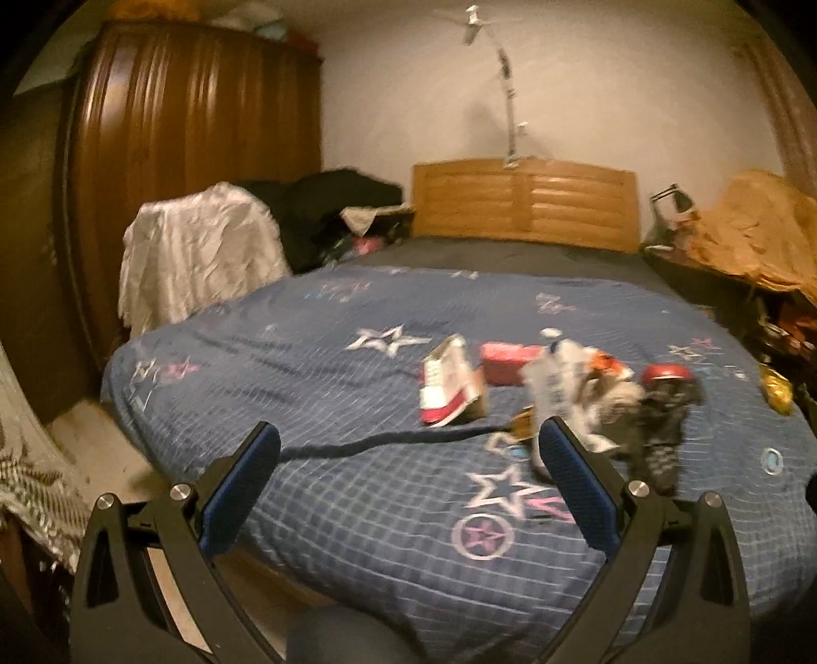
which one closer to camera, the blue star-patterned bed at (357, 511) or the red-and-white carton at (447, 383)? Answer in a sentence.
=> Of the blue star-patterned bed at (357, 511) and the red-and-white carton at (447, 383), nearest the camera position is the blue star-patterned bed.
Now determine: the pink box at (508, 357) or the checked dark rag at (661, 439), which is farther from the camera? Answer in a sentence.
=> Of the pink box at (508, 357) and the checked dark rag at (661, 439), the camera is farther from the pink box.
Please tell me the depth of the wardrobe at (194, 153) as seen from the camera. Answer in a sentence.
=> The camera is separated from the wardrobe at (194, 153) by 1215 millimetres.
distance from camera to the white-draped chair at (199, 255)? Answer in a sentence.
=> Along the camera's viewing axis, the white-draped chair at (199, 255) is 1029 millimetres out.
